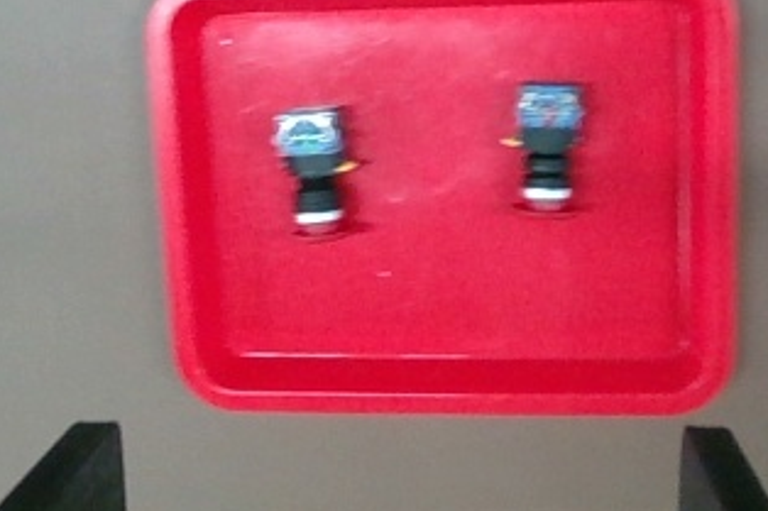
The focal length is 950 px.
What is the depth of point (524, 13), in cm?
55.7
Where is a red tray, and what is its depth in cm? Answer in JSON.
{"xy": [458, 299], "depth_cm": 58.7}
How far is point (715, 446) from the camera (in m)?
0.14
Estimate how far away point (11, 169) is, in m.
0.60
